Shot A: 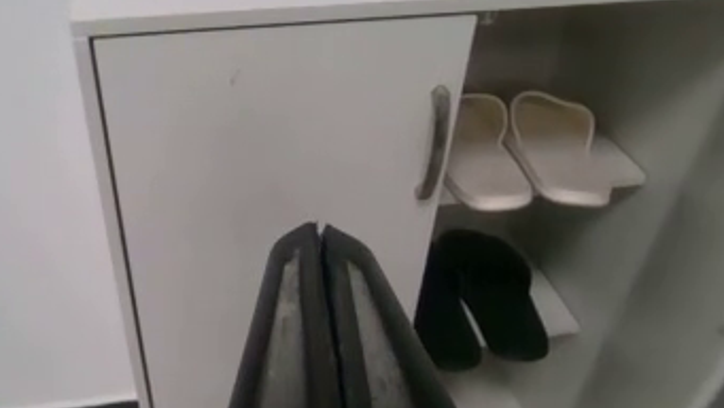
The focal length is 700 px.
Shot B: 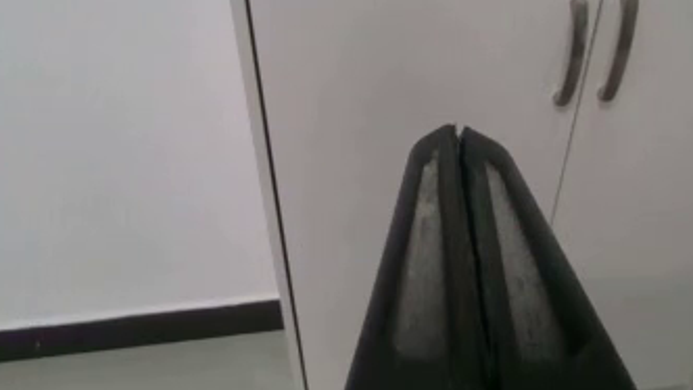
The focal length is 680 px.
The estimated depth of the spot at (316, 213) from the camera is 57.9 centimetres.
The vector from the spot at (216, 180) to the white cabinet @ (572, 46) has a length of 56.0 centimetres.
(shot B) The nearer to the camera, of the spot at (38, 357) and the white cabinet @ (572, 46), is the white cabinet @ (572, 46).
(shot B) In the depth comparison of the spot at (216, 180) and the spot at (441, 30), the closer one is the spot at (441, 30).
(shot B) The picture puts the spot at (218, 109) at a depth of 84.6 centimetres.
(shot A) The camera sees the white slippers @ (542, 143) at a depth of 72.3 centimetres.
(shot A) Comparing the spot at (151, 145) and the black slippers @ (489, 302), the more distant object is the black slippers @ (489, 302).
